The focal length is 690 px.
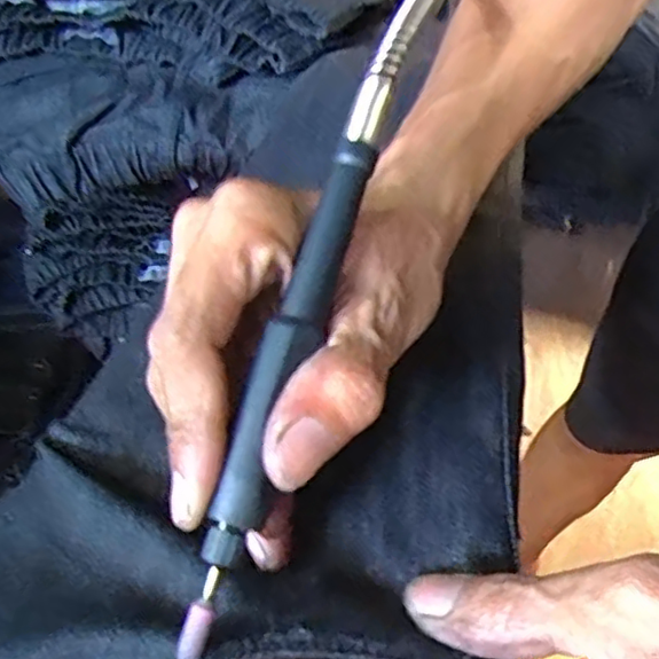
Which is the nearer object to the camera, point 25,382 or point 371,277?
point 371,277

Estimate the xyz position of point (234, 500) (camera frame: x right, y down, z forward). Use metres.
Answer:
(-0.025, 0.045, 0.183)

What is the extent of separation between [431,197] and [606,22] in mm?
150

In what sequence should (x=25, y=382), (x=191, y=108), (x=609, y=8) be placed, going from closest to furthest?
(x=609, y=8)
(x=191, y=108)
(x=25, y=382)

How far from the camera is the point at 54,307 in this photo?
2.404ft

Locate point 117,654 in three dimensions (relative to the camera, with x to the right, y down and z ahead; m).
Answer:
(-0.057, 0.088, 0.187)

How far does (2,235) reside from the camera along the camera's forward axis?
1.335 meters

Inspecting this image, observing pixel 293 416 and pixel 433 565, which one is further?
pixel 433 565

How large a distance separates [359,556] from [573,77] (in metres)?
0.235

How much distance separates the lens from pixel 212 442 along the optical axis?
183mm

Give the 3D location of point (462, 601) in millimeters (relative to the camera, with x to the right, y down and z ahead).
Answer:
(36, 75, 194)

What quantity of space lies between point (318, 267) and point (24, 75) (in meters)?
0.488

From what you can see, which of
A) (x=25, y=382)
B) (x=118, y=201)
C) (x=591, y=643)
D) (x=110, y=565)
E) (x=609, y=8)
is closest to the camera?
(x=591, y=643)

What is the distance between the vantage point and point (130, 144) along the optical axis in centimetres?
53.0

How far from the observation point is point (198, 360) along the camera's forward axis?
0.183 m

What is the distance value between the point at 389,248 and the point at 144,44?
415 millimetres

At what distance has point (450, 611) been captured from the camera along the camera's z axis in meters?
0.194

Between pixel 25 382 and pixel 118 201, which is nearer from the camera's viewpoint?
pixel 118 201

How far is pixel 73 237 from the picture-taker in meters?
0.723

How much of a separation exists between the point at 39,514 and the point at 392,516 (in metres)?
0.116

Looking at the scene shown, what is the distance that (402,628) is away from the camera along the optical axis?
197mm

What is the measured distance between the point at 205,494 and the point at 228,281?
0.190ft

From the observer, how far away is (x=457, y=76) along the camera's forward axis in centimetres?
28.6
